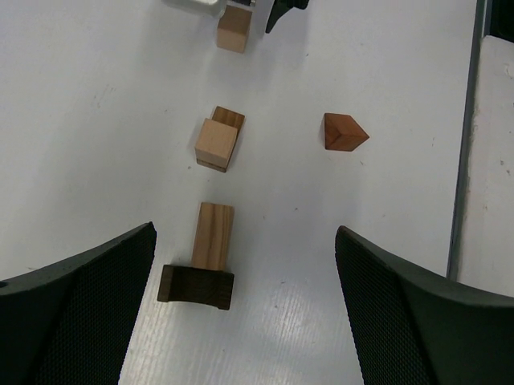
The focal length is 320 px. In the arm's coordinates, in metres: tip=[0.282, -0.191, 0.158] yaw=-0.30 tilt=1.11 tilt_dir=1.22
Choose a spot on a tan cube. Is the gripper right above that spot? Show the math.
Tan cube: at (217, 143)
Spot straight below the gripper: (235, 248)
Gap right in the picture ≈ -0.020 m
Gap up in the picture ≈ 0.087 m
Picture right, in the arm's axes = (cos(yaw), sin(yaw)) = (cos(-0.30), sin(-0.30)) = (0.955, -0.296)
Picture up, in the arm's axes = (-sin(yaw), cos(yaw)) = (0.296, 0.955)
Move = gap right × picture right + gap up × picture up = -0.020 × (0.955, -0.296) + 0.087 × (0.296, 0.955) = (0.007, 0.089) m
New position = tip + move = (0.282, -0.191) + (0.007, 0.089) = (0.289, -0.102) m
Distance to move = √(0.007² + 0.089²) = 0.089 m
Lined up (within 0.02 m)? 0.089 ≥ 0.02, so no
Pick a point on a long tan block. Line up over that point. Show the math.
Long tan block: at (213, 235)
Spot straight below the gripper: (235, 248)
Gap right in the picture ≈ -0.021 m
Gap up in the picture ≈ 0.010 m
Picture right, in the arm's axes = (cos(yaw), sin(yaw)) = (cos(-0.30), sin(-0.30)) = (0.955, -0.296)
Picture up, in the arm's axes = (-sin(yaw), cos(yaw)) = (0.296, 0.955)
Move = gap right × picture right + gap up × picture up = -0.021 × (0.955, -0.296) + 0.010 × (0.296, 0.955) = (-0.017, 0.016) m
New position = tip + move = (0.282, -0.191) + (-0.017, 0.016) = (0.265, -0.175) m
Distance to move = √((-0.017)² + 0.016²) = 0.023 m
Already lined up (within 0.02 m)? 0.023 ≥ 0.02, so no
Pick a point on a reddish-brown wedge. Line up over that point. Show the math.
Reddish-brown wedge: at (344, 132)
Spot straight below the gripper: (235, 248)
Gap right in the picture ≈ 0.097 m
Gap up in the picture ≈ 0.106 m
Picture right, in the arm's axes = (cos(yaw), sin(yaw)) = (cos(-0.30), sin(-0.30)) = (0.955, -0.296)
Picture up, in the arm's axes = (-sin(yaw), cos(yaw)) = (0.296, 0.955)
Move = gap right × picture right + gap up × picture up = 0.097 × (0.955, -0.296) + 0.106 × (0.296, 0.955) = (0.124, 0.073) m
New position = tip + move = (0.282, -0.191) + (0.124, 0.073) = (0.406, -0.118) m
Distance to move = √(0.124² + 0.073²) = 0.144 m
Already lined up (within 0.02 m)? 0.144 ≥ 0.02, so no
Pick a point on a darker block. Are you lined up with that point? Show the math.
Darker block: at (231, 118)
Spot straight below the gripper: (235, 248)
Gap right in the picture ≈ -0.007 m
Gap up in the picture ≈ 0.125 m
Picture right, in the arm's axes = (cos(yaw), sin(yaw)) = (cos(-0.30), sin(-0.30)) = (0.955, -0.296)
Picture up, in the arm's axes = (-sin(yaw), cos(yaw)) = (0.296, 0.955)
Move = gap right × picture right + gap up × picture up = -0.007 × (0.955, -0.296) + 0.125 × (0.296, 0.955) = (0.030, 0.121) m
New position = tip + move = (0.282, -0.191) + (0.030, 0.121) = (0.312, -0.070) m
Distance to move = √(0.030² + 0.121²) = 0.125 m
Lined up (within 0.02 m)? 0.125 ≥ 0.02, so no
